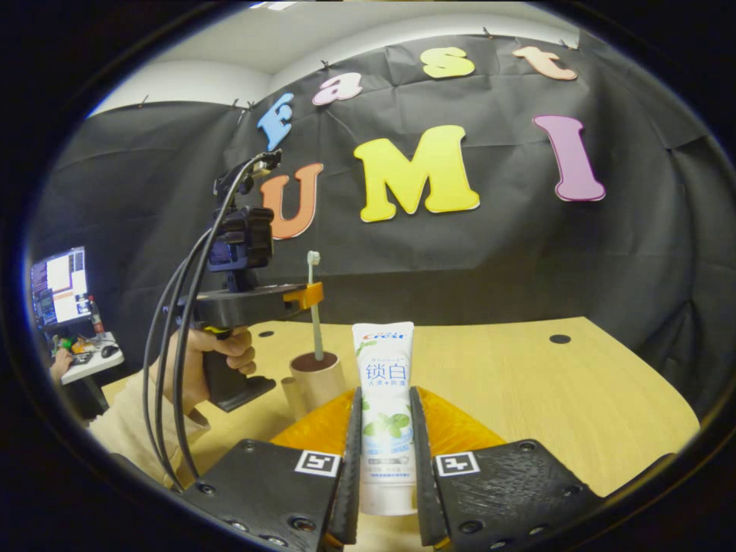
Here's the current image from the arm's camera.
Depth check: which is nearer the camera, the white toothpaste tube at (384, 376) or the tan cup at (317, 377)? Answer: The white toothpaste tube.
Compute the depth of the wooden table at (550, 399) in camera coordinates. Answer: 243 mm.
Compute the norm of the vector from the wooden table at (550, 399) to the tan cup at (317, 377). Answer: 348 mm.
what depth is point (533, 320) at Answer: 549 mm.
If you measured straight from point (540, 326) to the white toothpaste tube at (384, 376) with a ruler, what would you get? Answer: 576 mm.
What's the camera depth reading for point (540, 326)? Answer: 502 mm.
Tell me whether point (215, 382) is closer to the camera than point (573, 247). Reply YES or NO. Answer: YES.
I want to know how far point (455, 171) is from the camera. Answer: 590 mm.
